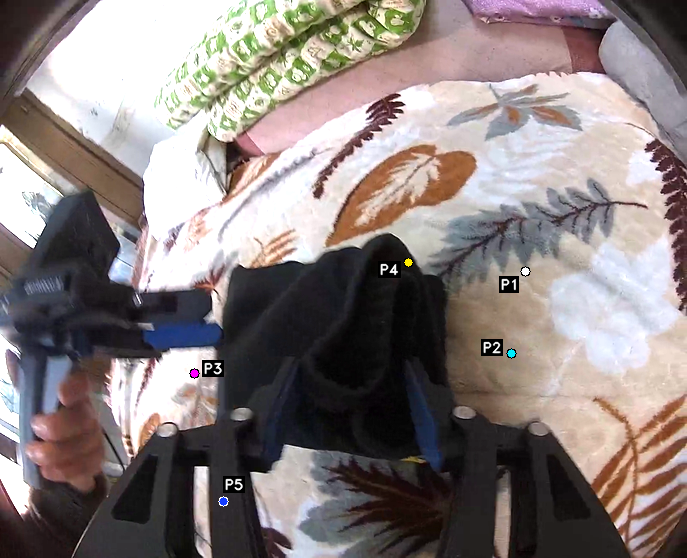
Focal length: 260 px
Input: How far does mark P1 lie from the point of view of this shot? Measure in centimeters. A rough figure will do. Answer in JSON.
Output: {"value_cm": 14}
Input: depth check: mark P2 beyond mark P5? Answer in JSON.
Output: {"value": true}
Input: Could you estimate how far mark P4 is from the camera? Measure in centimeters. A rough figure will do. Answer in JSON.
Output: {"value_cm": 14}
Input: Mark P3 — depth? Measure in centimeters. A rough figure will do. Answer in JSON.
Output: {"value_cm": 30}
